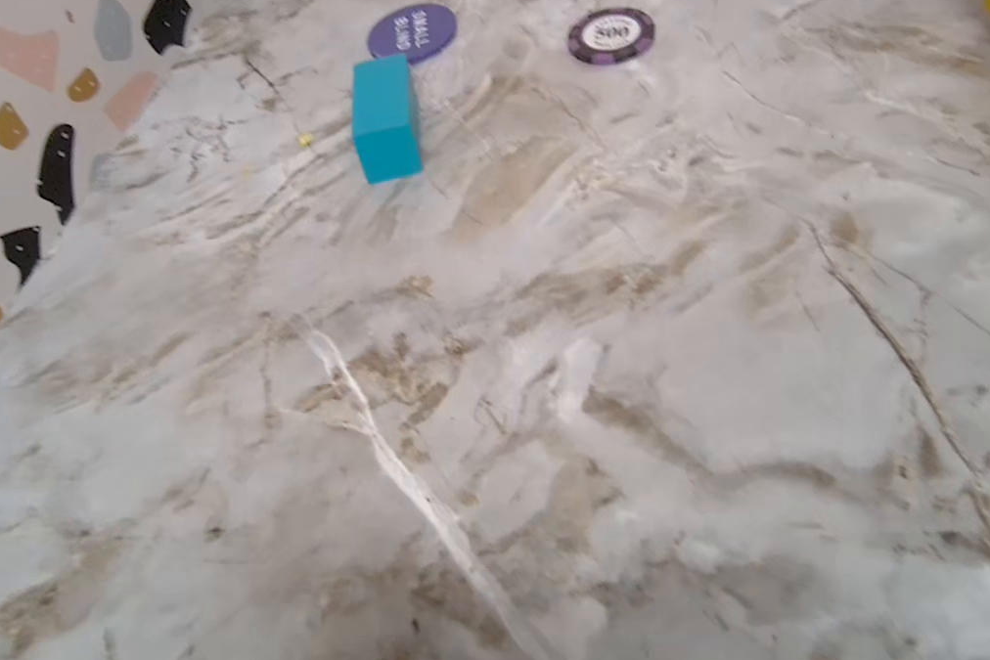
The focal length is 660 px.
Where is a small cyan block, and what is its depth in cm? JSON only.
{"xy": [380, 79], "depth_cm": 28.8}
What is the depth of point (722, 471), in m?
0.183
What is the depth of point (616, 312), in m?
0.221
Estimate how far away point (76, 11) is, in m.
0.395
